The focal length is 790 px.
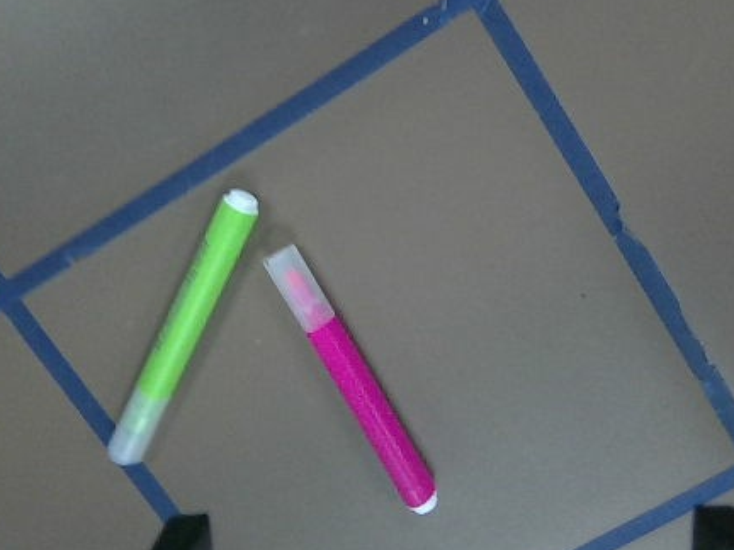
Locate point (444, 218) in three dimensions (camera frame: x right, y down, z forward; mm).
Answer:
(32, -24, 326)

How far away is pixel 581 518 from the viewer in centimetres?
35.5

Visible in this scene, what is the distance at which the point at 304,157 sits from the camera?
32.4 centimetres

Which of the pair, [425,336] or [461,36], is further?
[425,336]

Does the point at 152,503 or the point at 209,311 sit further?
the point at 152,503

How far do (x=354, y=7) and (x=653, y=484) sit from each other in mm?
241

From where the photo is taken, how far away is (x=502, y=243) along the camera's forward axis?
0.33m

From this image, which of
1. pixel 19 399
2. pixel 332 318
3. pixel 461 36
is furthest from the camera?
pixel 19 399

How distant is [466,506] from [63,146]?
0.767 ft

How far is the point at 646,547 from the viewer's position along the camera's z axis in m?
0.36

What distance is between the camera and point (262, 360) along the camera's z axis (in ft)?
1.14

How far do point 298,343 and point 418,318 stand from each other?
2.10 inches

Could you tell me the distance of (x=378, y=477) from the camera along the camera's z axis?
35.7cm

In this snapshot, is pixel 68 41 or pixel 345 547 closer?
pixel 68 41

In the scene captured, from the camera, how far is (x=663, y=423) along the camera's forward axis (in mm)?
341

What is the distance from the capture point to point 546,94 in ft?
1.02

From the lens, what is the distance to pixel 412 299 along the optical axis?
0.34 m

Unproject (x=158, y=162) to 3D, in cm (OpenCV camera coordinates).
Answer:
(-8.6, -4.7, 32.9)

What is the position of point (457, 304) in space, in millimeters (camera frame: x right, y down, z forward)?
(39, 13, 335)

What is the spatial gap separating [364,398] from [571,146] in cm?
13.5

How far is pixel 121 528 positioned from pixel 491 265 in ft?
0.69

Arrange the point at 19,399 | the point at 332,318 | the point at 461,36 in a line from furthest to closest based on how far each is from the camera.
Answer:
the point at 19,399 → the point at 332,318 → the point at 461,36

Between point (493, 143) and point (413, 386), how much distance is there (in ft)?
0.36
